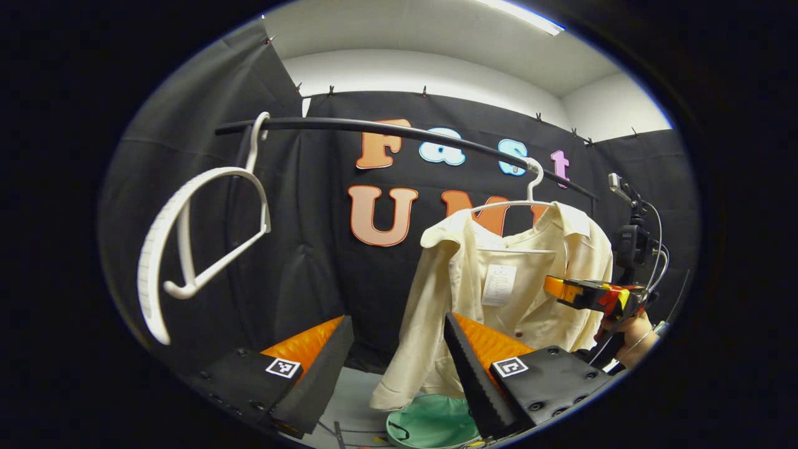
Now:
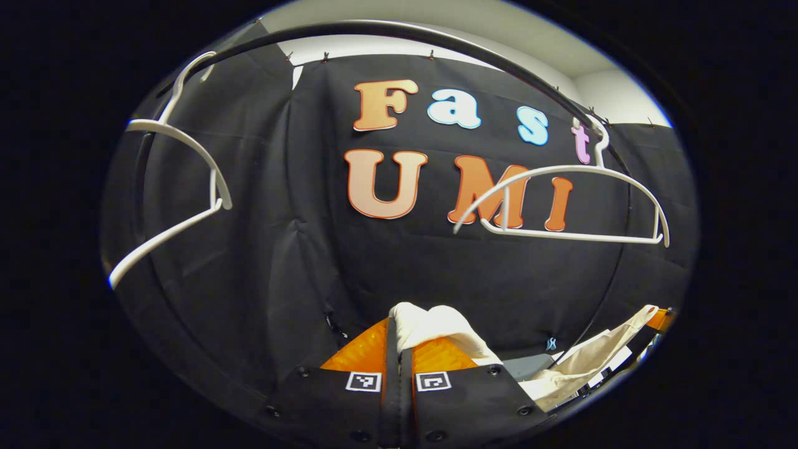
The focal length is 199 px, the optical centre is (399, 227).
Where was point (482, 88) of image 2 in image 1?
[467, 124]
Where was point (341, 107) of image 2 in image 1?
[345, 144]
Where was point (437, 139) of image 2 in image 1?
[427, 176]
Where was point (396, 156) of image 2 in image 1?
[392, 192]
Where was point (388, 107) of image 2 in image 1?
[385, 147]
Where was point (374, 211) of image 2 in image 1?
[373, 240]
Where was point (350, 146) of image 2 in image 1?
[353, 182]
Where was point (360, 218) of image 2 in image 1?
[360, 245]
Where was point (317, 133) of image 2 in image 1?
[323, 168]
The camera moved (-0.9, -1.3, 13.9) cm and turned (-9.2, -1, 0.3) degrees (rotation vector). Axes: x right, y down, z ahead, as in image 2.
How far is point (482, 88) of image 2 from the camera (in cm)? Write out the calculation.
In image 1: (467, 124)
Lens distortion: too large to triangulate
Depth ≈ 71.0 cm
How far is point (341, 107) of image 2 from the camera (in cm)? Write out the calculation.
In image 1: (345, 144)
Lens distortion: too large to triangulate
Depth ≈ 75.7 cm
